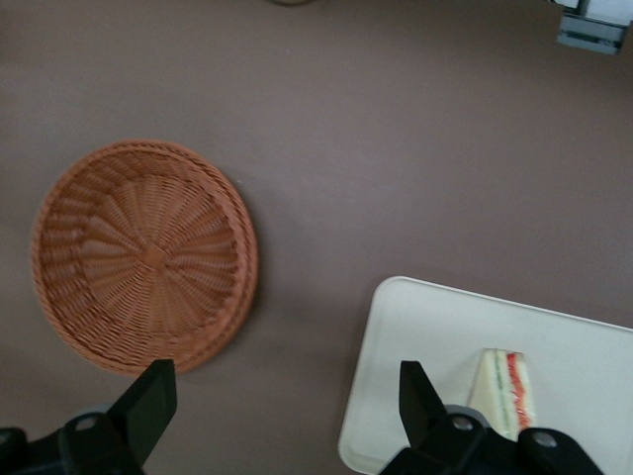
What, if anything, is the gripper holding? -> The gripper isn't holding anything.
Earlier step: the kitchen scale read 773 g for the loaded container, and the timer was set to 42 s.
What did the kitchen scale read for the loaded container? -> 773 g
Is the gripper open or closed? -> Open
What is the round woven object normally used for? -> Holding or serving items
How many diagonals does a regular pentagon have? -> A regular pentagon has five diagonals.
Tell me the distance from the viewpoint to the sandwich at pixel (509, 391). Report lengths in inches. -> 18.1 inches
